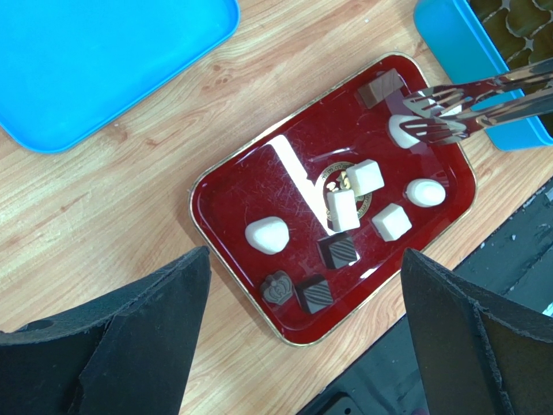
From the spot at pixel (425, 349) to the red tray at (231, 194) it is two hundred sixteen millimetres.
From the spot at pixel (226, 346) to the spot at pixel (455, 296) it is two hundred fifty-three millimetres.
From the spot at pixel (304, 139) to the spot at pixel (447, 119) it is one hundred eighteen millimetres.
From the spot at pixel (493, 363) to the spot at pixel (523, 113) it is one hundred eighty-nine millimetres.
